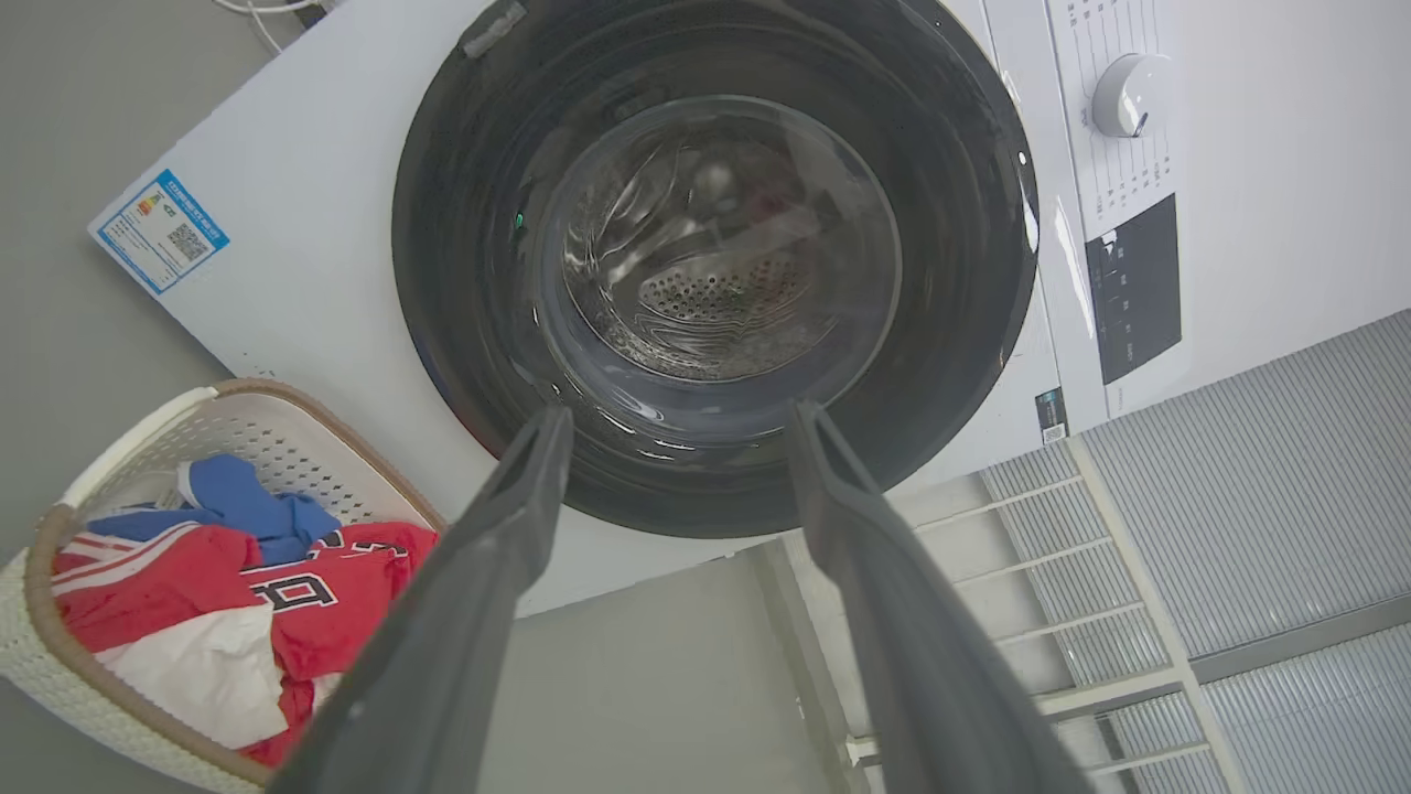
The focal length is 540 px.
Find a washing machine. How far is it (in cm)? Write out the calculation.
Position in the image: (658, 213)
Endpoints: (163, 306), (1187, 306)
Size in pixels = 1187 − 163 = 1024 px
Physical size ≈ 93.9 cm
Depth = focal length × physical size / size in pixels = 540 × 93.9 / 1024 = 49.5 cm
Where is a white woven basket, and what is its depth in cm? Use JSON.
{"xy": [251, 420], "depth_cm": 43.9}
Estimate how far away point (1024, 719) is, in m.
0.051
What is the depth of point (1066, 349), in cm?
49.3
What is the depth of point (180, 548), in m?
0.351
